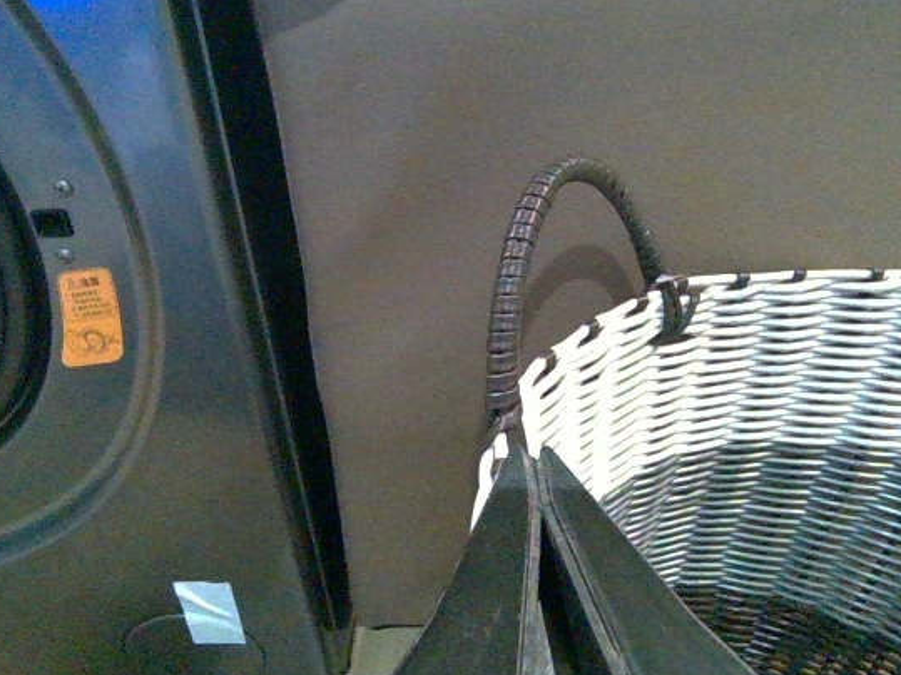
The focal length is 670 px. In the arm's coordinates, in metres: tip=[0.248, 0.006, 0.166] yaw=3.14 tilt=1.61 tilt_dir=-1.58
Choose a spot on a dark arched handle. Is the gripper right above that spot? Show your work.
Dark arched handle: pixel (515, 264)
Spot straight below the gripper: (512, 462)
Gap right in the image ≈ 0.010 m
Gap up in the image ≈ 0.131 m
Image right, in the arm's axes = (cos(yaw), sin(yaw)) = (cos(3.14), sin(3.14)) = (-1.000, 0.002)
Image up, in the arm's axes = (-sin(yaw), cos(yaw)) = (-0.002, -1.000)
Move = gap right * image right + gap up * image up = 0.010 * (-1.000, 0.002) + 0.131 * (-0.002, -1.000) = (-0.010, -0.131) m
New position = tip + move = (0.248, 0.006) + (-0.010, -0.131) = (0.238, -0.125) m
Length of the move = sqrt((-0.010)^2 + (-0.131)^2) = 0.131 m
Lined up (within 0.02 m)? 0.131 >= 0.02, so no
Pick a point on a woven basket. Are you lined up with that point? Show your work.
Woven basket: pixel (794, 408)
Spot straight below the gripper: (512, 462)
Gap right in the image ≈ 0.178 m
Gap up in the image ≈ 0.228 m
Image right, in the arm's axes = (cos(yaw), sin(yaw)) = (cos(3.14), sin(3.14)) = (-1.000, 0.002)
Image up, in the arm's axes = (-sin(yaw), cos(yaw)) = (-0.002, -1.000)
Move = gap right * image right + gap up * image up = 0.178 * (-1.000, 0.002) + 0.228 * (-0.002, -1.000) = (-0.178, -0.228) m
New position = tip + move = (0.248, 0.006) + (-0.178, -0.228) = (0.070, -0.222) m
Length of the move = sqrt((-0.178)^2 + (-0.228)^2) = 0.289 m
Lined up (within 0.02 m)? 0.289 >= 0.02, so no
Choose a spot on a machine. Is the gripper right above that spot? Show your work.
Machine: pixel (111, 458)
Spot straight below the gripper: (512, 462)
Gap right in the image ≈ -0.222 m
Gap up in the image ≈ 0.232 m
Image right, in the arm's axes = (cos(yaw), sin(yaw)) = (cos(3.14), sin(3.14)) = (-1.000, 0.002)
Image up, in the arm's axes = (-sin(yaw), cos(yaw)) = (-0.002, -1.000)
Move = gap right * image right + gap up * image up = -0.222 * (-1.000, 0.002) + 0.232 * (-0.002, -1.000) = (0.222, -0.232) m
New position = tip + move = (0.248, 0.006) + (0.222, -0.232) = (0.470, -0.226) m
Length of the move = sqrt(0.222^2 + (-0.232)^2) = 0.321 m
Lined up (within 0.02 m)? 0.321 >= 0.02, so no
